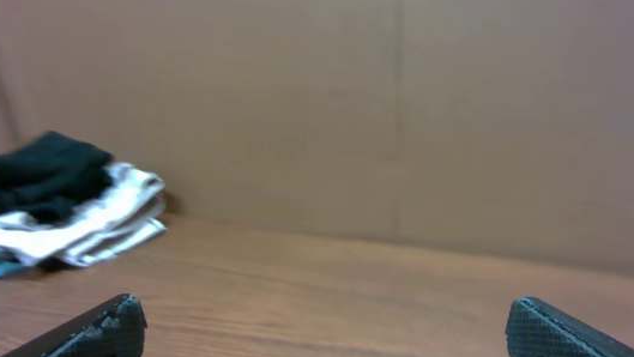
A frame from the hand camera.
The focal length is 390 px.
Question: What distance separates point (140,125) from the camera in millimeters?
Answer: The image puts point (140,125) at a depth of 765 millimeters.

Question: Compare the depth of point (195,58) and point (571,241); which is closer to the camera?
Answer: Point (195,58) and point (571,241) differ in depth, and the closer of them is point (571,241).

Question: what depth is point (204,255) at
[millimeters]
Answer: The image puts point (204,255) at a depth of 638 millimeters.

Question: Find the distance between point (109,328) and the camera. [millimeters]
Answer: The depth of point (109,328) is 82 millimeters.

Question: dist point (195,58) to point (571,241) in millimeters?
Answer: The distance of point (195,58) from point (571,241) is about 670 millimeters.

